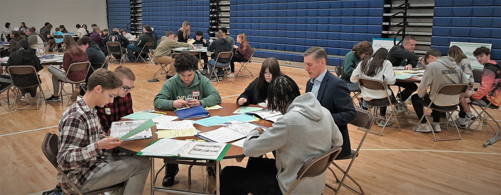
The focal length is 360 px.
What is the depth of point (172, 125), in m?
2.65
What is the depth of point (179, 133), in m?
2.47
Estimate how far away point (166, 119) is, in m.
2.83
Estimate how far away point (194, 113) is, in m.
2.95
